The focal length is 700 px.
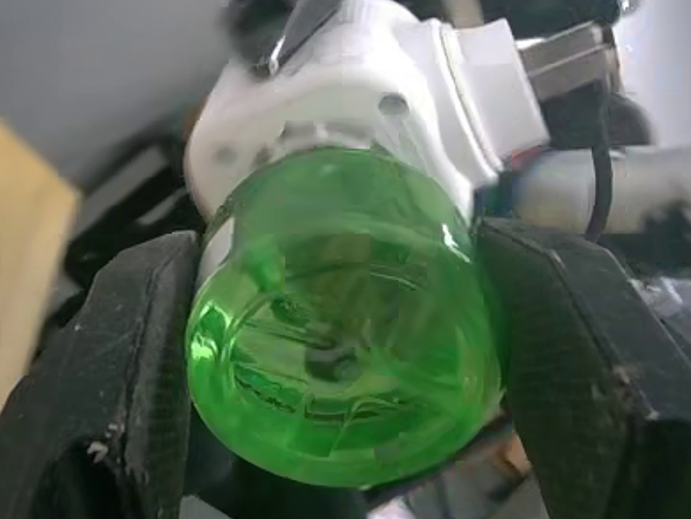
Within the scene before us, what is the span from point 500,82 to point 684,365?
95 mm

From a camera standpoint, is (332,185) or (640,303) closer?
(640,303)

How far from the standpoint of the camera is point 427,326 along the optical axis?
0.09 metres

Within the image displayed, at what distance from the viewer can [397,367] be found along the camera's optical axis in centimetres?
9.5

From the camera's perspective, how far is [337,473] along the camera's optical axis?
102 mm

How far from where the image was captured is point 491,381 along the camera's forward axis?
0.304 ft

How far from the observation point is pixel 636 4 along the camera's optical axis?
0.678 feet

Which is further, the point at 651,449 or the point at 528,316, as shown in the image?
the point at 528,316

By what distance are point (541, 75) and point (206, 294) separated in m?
0.14

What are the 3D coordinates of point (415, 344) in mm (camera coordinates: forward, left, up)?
(93, -9, -11)

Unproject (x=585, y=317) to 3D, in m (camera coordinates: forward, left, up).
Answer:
(0.073, -0.024, -0.006)

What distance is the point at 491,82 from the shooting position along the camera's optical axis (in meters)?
0.15

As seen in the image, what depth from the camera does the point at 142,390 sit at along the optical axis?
65 millimetres

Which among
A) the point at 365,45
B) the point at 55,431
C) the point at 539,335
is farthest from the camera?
the point at 365,45

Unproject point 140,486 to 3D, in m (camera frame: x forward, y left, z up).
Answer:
(0.063, 0.018, -0.020)

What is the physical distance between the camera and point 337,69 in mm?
130

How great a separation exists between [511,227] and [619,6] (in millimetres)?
139

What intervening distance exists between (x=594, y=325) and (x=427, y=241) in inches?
0.84

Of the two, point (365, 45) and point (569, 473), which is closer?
point (569, 473)

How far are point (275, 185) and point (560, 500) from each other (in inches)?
2.09

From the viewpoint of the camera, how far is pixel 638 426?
0.214 feet

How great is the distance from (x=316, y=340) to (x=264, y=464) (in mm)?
22

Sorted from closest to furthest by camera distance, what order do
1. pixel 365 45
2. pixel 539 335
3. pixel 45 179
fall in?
pixel 539 335 < pixel 365 45 < pixel 45 179
